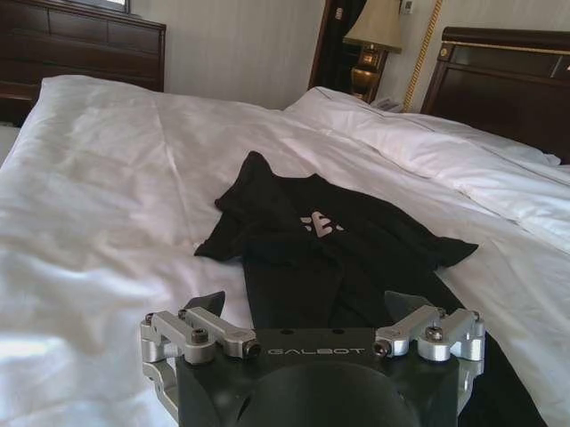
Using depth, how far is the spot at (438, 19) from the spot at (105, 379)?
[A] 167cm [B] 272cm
B
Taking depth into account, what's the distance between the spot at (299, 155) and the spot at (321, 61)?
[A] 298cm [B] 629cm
A
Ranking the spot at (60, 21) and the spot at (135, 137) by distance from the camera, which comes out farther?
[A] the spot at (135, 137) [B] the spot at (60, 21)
B
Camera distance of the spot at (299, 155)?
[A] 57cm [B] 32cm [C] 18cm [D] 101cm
D
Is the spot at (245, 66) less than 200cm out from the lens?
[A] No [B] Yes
A
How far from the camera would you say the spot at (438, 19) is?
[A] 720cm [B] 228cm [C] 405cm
B
